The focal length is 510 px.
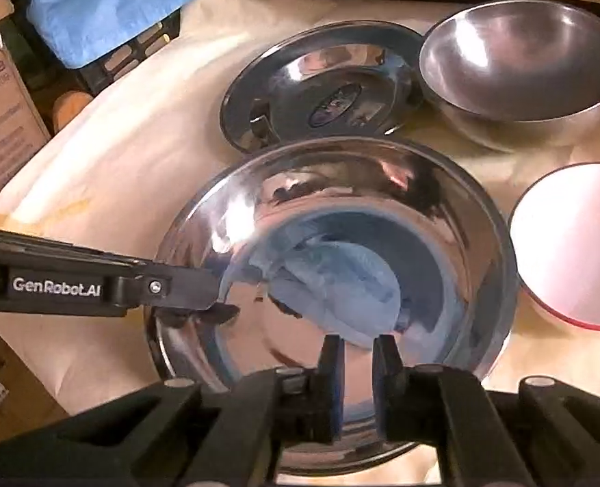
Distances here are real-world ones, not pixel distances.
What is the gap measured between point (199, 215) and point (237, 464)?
17.7cm

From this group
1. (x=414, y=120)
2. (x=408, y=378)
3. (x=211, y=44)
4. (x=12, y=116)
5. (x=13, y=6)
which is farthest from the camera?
(x=211, y=44)

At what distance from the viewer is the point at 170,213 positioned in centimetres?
34.7

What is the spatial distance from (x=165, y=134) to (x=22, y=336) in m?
0.200

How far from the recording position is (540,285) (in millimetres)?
220

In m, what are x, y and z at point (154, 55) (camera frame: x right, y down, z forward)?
(-0.148, -0.184, 0.469)

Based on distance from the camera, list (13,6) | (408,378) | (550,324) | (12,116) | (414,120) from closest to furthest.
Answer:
1. (408,378)
2. (550,324)
3. (414,120)
4. (13,6)
5. (12,116)

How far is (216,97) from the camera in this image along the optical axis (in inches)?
16.51

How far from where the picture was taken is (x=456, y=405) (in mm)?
81

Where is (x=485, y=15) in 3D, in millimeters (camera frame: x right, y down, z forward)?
(120, -151, 297)

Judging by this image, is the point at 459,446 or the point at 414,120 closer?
the point at 459,446

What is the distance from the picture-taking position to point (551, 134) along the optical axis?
231 mm

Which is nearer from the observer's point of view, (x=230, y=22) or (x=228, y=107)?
(x=228, y=107)

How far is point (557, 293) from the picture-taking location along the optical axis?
219 millimetres

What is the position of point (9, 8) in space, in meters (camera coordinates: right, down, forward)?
(-0.252, -0.193, 0.348)

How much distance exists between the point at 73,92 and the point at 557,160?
41.8cm

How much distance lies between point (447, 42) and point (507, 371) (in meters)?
0.207

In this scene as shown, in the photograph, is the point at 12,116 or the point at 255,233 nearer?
the point at 255,233

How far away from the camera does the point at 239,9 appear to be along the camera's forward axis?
1.540ft

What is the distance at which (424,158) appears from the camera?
21.7cm

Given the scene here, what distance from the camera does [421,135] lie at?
0.311 meters

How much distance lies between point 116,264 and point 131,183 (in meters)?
0.229

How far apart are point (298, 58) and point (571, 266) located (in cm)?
26.9
